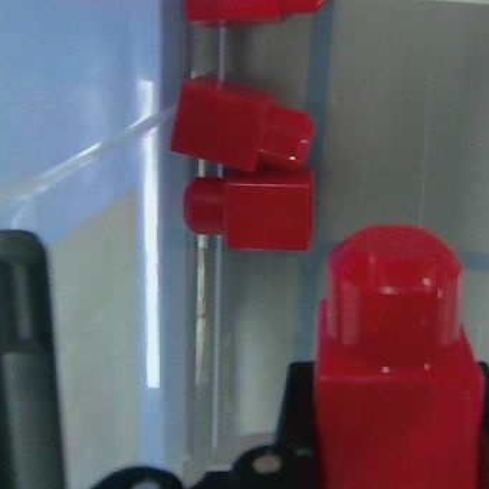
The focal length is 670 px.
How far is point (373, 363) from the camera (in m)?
0.126
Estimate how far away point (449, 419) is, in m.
0.122
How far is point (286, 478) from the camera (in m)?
0.109
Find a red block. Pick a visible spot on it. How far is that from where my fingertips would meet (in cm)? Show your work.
Where the fingertips would meet: pixel (387, 401), depth ~ 16.0 cm
Red block: pixel (397, 381), depth ~ 12.2 cm
Ahead = object depth - fingertip depth = 12.2 - 16.0 = -3.8 cm
Right of the fingertips ~ -0.1 cm
Down from the fingertips ~ -1.7 cm
Straight-line distance = sqrt(ahead**2 + right**2 + down**2) = sqrt((-3.8)**2 + (-0.1)**2 + (-1.7)**2) = 4.2 cm
